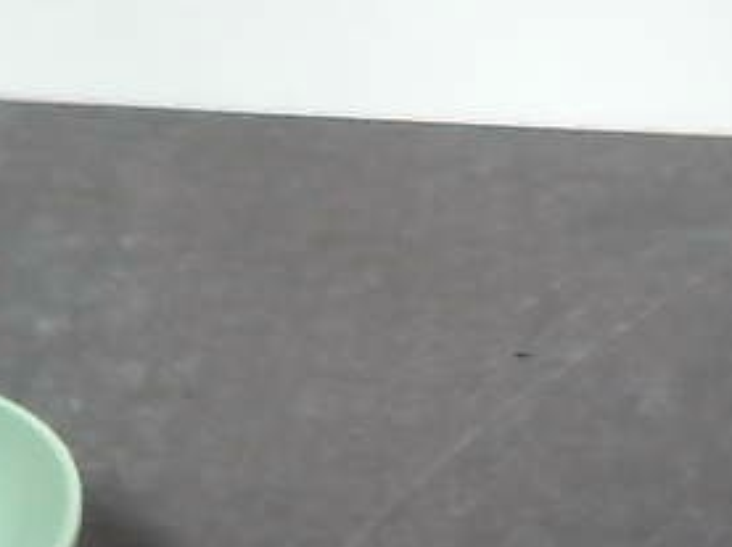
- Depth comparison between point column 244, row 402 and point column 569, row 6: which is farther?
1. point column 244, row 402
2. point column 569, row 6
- 2.
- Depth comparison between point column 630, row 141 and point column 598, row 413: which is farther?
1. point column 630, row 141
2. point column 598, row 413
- 1.
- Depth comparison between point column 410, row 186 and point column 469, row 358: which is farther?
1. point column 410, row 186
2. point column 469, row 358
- 1.
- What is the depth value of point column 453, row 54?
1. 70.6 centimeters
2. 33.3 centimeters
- 1.
